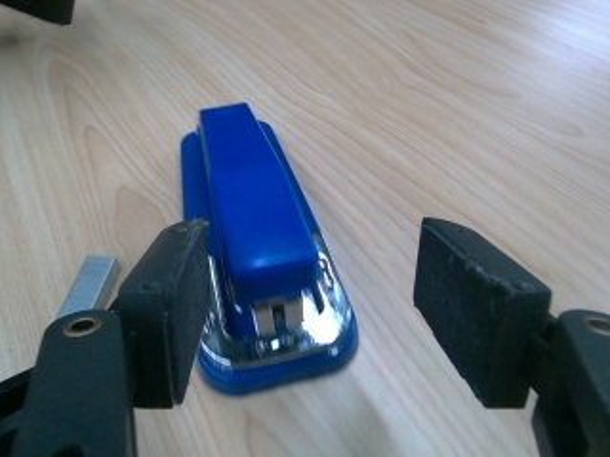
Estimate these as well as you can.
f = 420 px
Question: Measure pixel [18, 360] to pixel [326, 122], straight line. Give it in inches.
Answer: 7.2 inches

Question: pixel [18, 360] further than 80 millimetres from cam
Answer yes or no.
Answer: yes

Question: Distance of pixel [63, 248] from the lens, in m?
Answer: 0.177 metres

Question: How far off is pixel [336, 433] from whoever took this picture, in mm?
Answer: 134 millimetres

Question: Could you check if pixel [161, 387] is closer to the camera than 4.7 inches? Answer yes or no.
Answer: yes

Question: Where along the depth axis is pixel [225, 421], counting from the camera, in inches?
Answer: 5.3 inches

